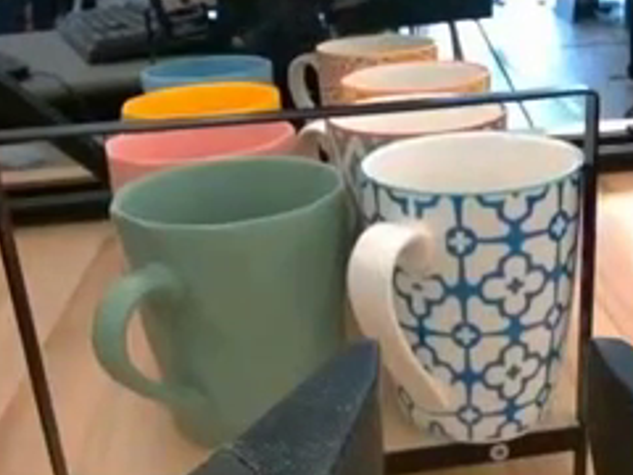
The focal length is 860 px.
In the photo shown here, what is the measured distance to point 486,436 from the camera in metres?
0.334

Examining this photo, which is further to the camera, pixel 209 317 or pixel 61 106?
pixel 61 106

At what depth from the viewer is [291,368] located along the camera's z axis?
33.3 centimetres

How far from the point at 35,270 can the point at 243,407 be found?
0.345m

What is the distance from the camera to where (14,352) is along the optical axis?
0.519 metres

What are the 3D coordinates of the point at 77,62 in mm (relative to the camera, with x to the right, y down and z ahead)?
(-293, -219, 1095)

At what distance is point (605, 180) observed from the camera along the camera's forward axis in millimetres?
714

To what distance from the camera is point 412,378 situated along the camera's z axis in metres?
0.314

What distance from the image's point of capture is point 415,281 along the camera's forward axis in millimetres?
301

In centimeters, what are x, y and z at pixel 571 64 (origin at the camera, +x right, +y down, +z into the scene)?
(127.1, -86.1, 412.6)

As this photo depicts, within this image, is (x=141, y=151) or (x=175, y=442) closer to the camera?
(x=175, y=442)

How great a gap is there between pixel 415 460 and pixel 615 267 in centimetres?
27.4

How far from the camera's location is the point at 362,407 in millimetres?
85

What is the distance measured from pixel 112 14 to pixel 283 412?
52.18 inches

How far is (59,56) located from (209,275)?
923 millimetres

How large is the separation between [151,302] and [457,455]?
0.436 feet

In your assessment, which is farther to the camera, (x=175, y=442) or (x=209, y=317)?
(x=175, y=442)

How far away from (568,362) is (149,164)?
0.652ft

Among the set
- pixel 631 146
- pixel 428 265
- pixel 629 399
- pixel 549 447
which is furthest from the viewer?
pixel 631 146

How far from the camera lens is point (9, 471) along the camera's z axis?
0.411 meters

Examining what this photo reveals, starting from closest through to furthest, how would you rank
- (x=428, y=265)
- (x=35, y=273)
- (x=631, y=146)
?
1. (x=428, y=265)
2. (x=35, y=273)
3. (x=631, y=146)

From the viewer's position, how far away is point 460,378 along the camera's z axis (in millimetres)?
318

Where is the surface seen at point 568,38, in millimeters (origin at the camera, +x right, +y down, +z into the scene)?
(1422, -1122, 4663)
